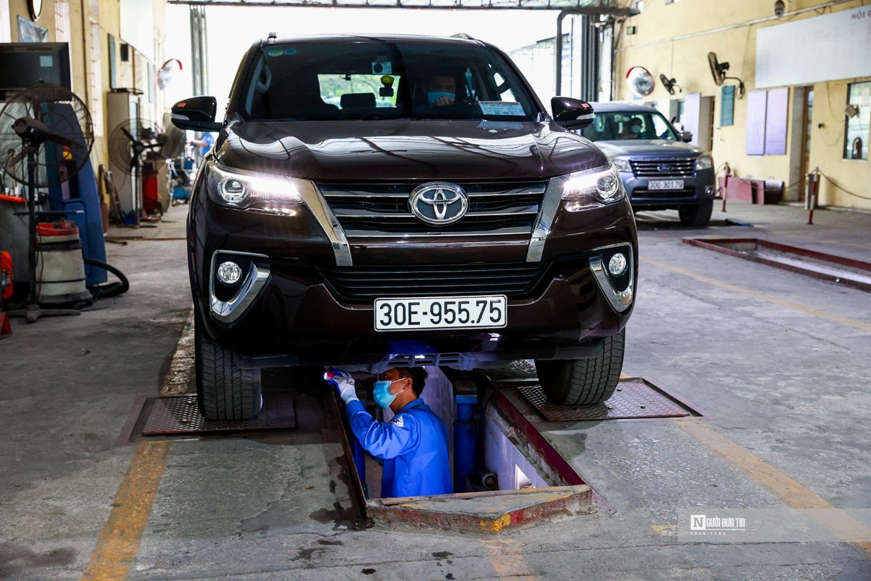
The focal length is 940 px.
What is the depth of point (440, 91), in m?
4.762
